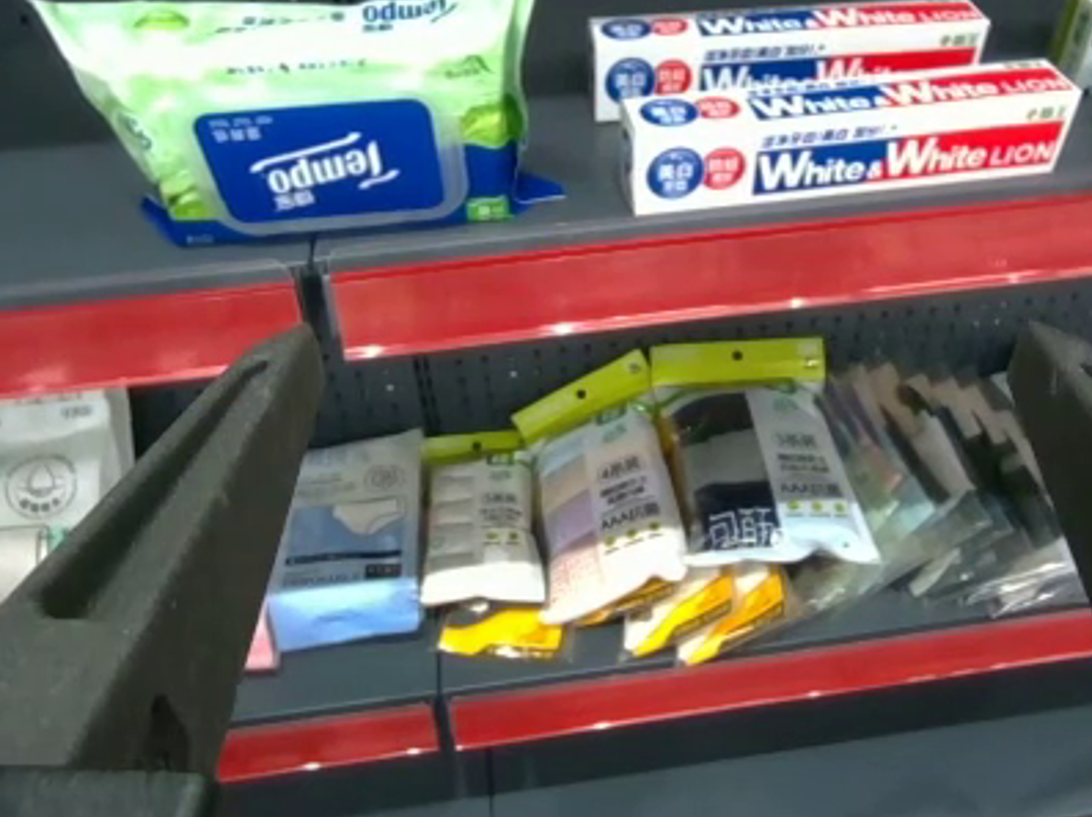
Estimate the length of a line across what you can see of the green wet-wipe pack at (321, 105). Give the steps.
True size ≈ 17.0 cm
Opposite edges: (106, 120), (523, 92)
Size in the image = √((523 − 106)² + (120 − 92)²) = 418 px
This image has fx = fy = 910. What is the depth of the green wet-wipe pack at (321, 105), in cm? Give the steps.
Depth = focal length × true size / size in the image = 910 × 17.0 / 418 = 37.0 cm
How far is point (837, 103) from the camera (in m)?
0.41
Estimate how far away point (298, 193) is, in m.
0.39
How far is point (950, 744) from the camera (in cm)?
101.9
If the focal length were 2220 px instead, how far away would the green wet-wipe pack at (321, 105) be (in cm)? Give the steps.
Depth = focal length × true size / size in the image = 2220 × 17.0 / 418 = 90.3 cm
